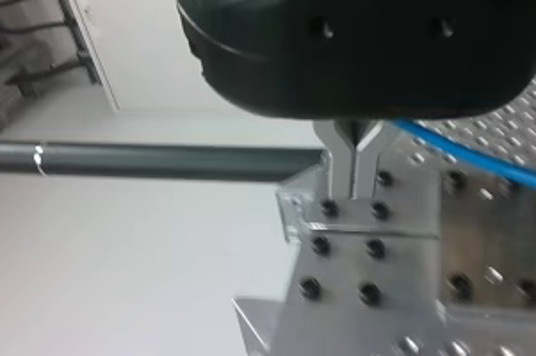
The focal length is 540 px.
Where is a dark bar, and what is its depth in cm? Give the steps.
Location: (218, 164)
Opposite edges: (124, 176), (125, 144)
Apparent size = sqrt((125 - 124)^2 + (176 - 144)^2) = 32 px
Physical size: about 2.7 cm
Depth = focal length * physical size / apparent size = 540 * 2.7 / 32 = 45.6 cm
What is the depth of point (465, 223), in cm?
29.3
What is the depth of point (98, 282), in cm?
126.3
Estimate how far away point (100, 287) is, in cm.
124.9
